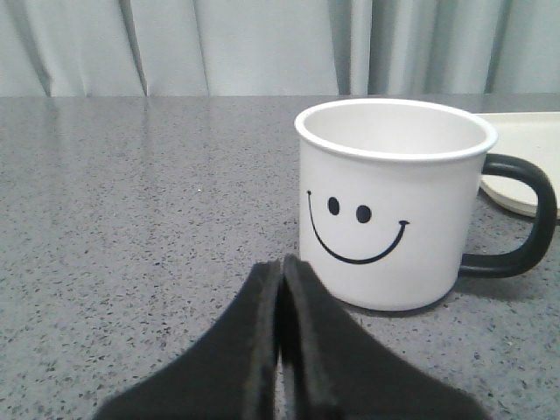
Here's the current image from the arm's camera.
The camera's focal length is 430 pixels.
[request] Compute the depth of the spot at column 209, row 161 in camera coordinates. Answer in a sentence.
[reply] The spot at column 209, row 161 sits 39.8 cm from the camera.
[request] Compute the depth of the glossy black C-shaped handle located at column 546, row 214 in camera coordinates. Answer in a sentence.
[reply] The glossy black C-shaped handle located at column 546, row 214 sits 19.4 cm from the camera.
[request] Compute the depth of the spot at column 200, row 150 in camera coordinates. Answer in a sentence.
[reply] The spot at column 200, row 150 sits 42.2 cm from the camera.
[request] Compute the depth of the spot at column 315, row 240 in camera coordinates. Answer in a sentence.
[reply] The spot at column 315, row 240 sits 21.5 cm from the camera.
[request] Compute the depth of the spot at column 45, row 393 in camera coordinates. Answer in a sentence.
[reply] The spot at column 45, row 393 sits 17.5 cm from the camera.
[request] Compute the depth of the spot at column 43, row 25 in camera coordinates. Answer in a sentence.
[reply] The spot at column 43, row 25 sits 57.4 cm from the camera.
